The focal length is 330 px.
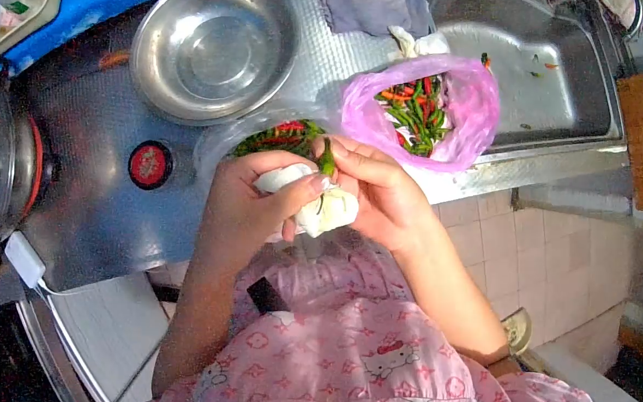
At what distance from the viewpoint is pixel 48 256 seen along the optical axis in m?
0.54

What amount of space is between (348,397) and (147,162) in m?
0.40

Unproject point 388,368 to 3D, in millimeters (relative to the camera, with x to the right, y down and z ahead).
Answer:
(58, 137, 249)

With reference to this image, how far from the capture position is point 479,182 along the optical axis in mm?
592

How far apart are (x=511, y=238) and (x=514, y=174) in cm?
105.5

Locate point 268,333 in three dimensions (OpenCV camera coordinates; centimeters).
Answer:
(-4.9, 12.3, 29.0)

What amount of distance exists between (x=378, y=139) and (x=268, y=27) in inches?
11.18

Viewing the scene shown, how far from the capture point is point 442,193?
59.5cm

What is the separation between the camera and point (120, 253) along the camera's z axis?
1.877ft

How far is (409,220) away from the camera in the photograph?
278 millimetres

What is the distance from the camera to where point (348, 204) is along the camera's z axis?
0.25 meters

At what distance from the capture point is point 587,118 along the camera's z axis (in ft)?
2.35

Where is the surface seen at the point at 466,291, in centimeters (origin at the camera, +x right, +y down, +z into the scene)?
(14.7, 8.6, 30.4)

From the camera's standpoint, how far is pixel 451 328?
305 millimetres

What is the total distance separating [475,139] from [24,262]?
96.5 centimetres

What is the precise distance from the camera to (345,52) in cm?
55.3

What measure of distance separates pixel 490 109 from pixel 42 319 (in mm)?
1071
